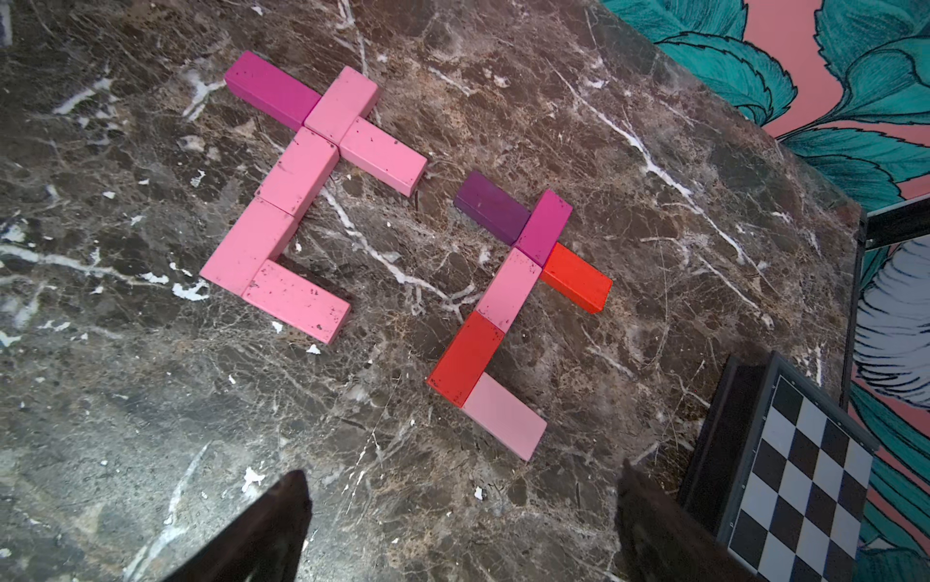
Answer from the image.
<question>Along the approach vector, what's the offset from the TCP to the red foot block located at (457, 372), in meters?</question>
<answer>~0.125 meters</answer>
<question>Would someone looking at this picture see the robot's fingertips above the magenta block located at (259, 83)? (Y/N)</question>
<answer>N</answer>
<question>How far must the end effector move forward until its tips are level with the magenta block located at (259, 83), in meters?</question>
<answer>~0.215 meters</answer>
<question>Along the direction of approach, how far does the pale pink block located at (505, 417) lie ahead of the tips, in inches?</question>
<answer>~4.4 inches</answer>
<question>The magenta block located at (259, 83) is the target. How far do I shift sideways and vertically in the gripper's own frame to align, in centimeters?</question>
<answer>Left by 14.9 centimeters, then up by 11.3 centimeters</answer>
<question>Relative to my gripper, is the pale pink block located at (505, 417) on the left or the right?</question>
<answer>Right</answer>
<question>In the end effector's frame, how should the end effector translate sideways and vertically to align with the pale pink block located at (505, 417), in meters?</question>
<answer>Right by 0.030 meters, then down by 0.088 meters</answer>
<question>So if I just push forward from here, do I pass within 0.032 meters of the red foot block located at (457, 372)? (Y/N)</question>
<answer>N</answer>
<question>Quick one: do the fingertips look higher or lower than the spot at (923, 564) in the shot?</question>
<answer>Higher</answer>
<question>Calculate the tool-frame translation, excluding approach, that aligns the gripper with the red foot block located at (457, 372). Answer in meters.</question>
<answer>Left by 0.005 meters, then down by 0.061 meters</answer>
